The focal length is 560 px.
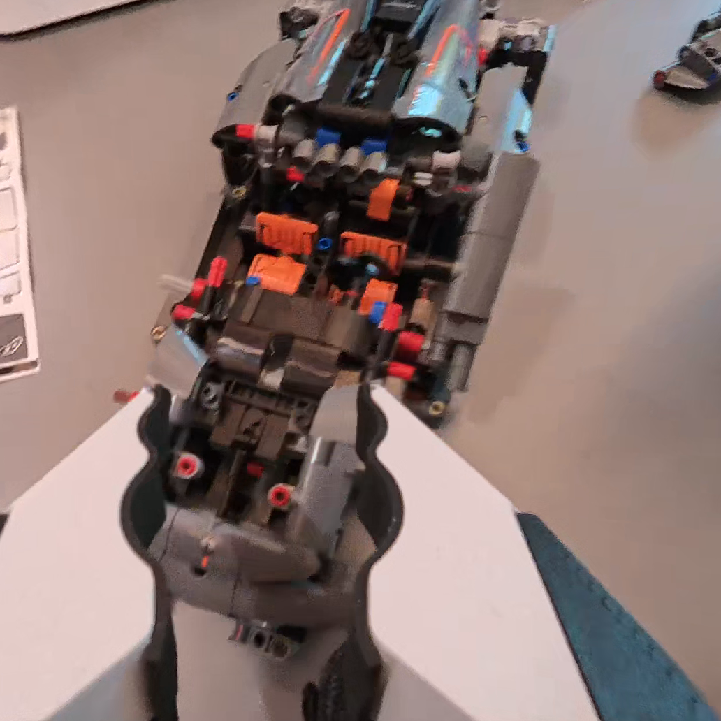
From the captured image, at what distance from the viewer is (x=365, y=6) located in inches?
9.35

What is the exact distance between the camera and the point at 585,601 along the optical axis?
0.257 ft

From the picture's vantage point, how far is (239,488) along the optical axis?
170 millimetres

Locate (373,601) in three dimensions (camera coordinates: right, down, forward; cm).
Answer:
(0.1, 3.3, 7.3)

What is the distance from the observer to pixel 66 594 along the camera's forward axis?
0.067m

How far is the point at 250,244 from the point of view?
22.7 cm

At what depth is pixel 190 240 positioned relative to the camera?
25.9cm

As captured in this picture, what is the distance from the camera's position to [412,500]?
95 mm

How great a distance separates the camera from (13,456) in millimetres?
203

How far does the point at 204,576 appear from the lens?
0.156 m
